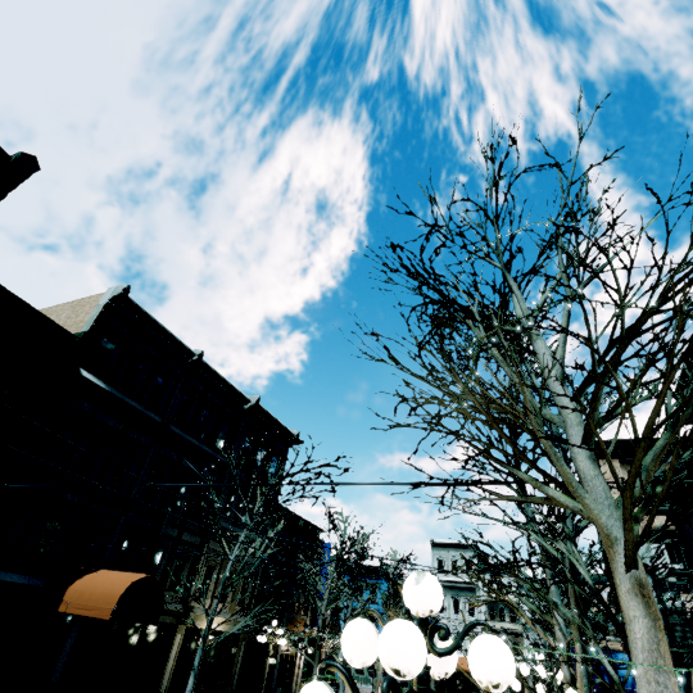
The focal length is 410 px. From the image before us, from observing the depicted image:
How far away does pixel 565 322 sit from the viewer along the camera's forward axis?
490 cm

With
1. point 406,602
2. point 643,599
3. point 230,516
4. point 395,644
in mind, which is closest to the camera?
point 395,644

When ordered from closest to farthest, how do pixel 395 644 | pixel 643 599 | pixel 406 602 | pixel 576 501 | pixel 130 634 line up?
pixel 395 644, pixel 406 602, pixel 643 599, pixel 576 501, pixel 130 634

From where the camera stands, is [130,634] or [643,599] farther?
[130,634]

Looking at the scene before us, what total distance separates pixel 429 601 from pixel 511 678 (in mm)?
519

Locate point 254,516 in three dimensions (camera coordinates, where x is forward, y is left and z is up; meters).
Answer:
(17.11, 3.75, -6.98)

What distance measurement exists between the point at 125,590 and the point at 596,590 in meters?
13.5

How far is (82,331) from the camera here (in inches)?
602

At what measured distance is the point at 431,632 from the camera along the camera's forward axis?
8.08 ft

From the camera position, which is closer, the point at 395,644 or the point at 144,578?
the point at 395,644

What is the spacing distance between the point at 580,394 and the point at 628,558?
1.66 meters

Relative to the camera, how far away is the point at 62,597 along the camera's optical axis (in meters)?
13.4

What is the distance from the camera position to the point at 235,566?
882 inches

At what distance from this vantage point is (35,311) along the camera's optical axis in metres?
14.0

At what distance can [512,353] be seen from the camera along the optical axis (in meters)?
3.93

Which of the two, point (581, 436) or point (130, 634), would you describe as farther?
point (130, 634)

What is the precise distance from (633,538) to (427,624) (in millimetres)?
2183

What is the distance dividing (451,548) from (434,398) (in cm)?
5094

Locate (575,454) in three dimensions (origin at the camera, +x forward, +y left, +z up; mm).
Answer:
(4261, -2369, -1122)

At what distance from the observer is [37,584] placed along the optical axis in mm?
13908

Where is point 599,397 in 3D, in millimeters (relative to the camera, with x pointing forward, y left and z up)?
(4189, -2589, -520)

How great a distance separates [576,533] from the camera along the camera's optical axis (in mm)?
11406

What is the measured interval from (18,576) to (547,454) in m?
16.9
